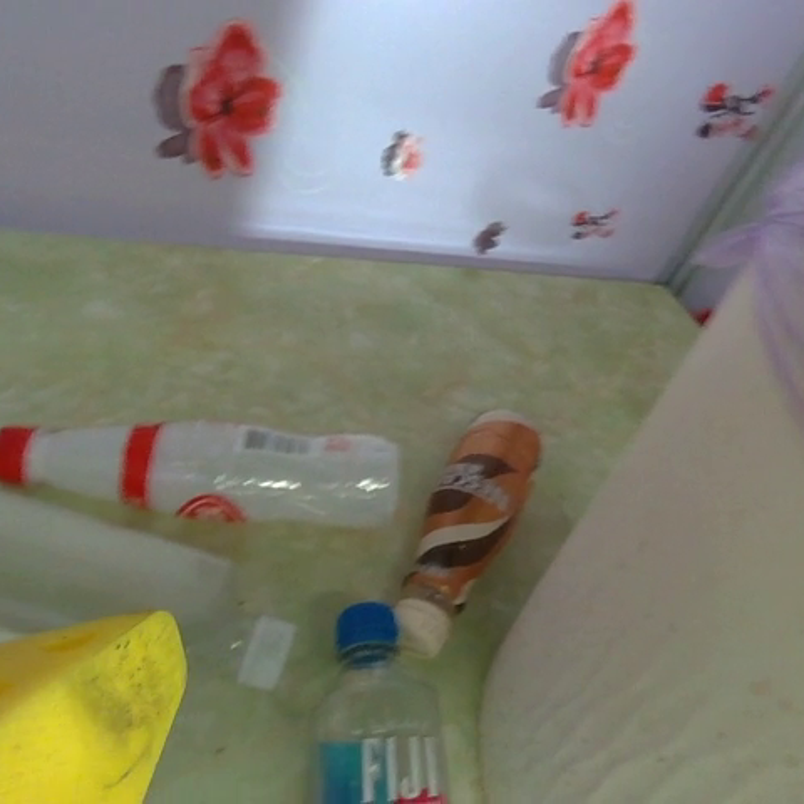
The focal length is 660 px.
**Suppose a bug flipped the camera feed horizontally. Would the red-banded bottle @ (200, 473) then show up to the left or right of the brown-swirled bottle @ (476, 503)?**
right

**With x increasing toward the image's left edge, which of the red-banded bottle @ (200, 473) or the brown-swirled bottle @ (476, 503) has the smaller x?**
the brown-swirled bottle

